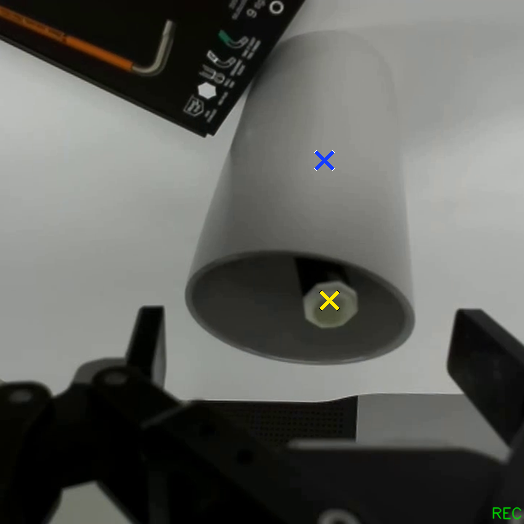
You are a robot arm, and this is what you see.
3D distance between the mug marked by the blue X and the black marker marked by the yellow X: 5.4 cm
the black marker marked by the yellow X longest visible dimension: 2.2 cm
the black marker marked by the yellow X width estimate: 1.4 cm
